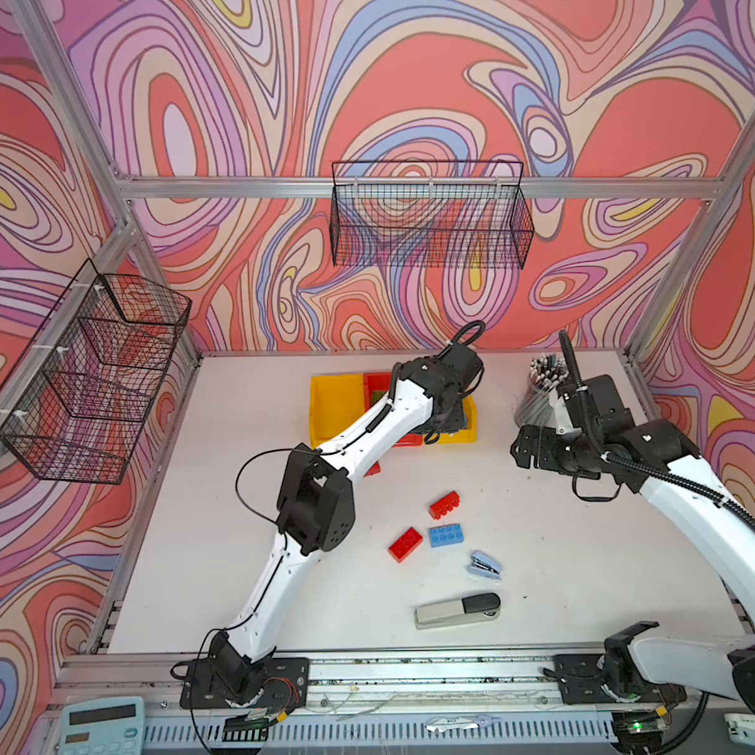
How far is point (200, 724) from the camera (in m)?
0.710
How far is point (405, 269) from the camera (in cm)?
111.4
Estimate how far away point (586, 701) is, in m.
0.727
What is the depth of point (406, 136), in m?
0.888
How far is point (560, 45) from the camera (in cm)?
78.9
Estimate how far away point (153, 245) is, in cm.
103.0
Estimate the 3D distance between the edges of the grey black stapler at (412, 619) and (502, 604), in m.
0.157
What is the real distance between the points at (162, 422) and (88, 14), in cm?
77.9
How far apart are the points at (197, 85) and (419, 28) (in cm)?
39.8
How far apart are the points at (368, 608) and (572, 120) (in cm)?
97.8
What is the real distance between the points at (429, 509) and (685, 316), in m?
0.754
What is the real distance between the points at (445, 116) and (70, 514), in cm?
99.6
